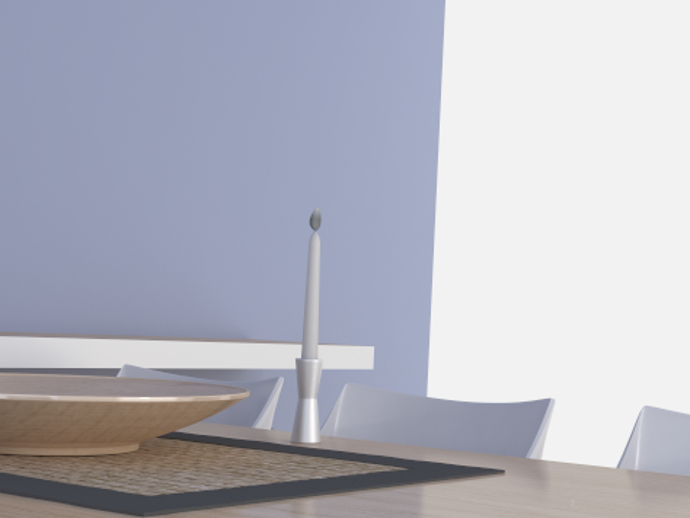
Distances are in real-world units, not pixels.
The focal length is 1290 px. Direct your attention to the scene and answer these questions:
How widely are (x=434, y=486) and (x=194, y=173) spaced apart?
7.54 ft

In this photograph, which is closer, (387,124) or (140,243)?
(140,243)

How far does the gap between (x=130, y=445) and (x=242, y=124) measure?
2.20 metres

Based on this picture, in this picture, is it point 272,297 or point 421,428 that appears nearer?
point 421,428

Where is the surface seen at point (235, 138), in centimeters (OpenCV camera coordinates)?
(-31, -34, 373)

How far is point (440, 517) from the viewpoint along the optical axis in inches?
47.0

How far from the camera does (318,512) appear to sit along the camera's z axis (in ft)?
3.92

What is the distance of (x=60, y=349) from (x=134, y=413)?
1248 mm

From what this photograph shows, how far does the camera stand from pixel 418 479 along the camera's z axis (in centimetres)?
146

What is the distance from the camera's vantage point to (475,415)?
86.5 inches

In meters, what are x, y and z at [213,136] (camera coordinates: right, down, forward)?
(-0.36, -0.34, 3.67)

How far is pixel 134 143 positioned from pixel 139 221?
20 centimetres

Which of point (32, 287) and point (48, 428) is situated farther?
point (32, 287)

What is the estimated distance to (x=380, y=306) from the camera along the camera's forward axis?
425 centimetres

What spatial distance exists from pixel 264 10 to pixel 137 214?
2.51ft

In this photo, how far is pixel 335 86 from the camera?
407 cm

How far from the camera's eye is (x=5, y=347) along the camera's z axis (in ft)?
8.52

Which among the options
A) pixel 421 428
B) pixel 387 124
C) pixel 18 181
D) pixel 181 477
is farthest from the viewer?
pixel 387 124

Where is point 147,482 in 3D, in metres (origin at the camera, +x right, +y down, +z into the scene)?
(-0.21, 0.23, 1.36)

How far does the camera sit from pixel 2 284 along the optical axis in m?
3.14

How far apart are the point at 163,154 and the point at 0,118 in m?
0.50

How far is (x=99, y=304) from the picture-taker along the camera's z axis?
3363 mm

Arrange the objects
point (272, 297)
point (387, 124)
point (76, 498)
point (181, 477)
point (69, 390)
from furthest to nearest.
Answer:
1. point (387, 124)
2. point (272, 297)
3. point (69, 390)
4. point (181, 477)
5. point (76, 498)
